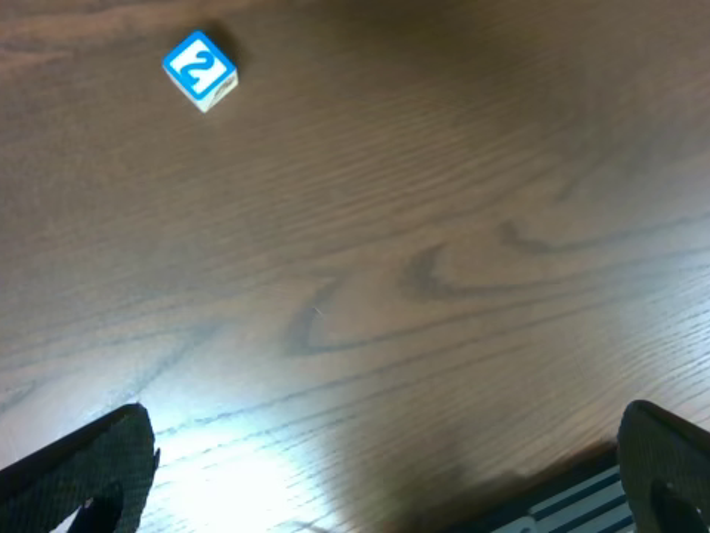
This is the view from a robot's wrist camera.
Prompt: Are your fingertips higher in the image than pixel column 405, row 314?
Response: no

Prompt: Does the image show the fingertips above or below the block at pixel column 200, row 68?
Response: below

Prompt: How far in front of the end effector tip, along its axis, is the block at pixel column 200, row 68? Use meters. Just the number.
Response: 0.219

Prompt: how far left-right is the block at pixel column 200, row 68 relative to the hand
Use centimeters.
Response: left 10.2

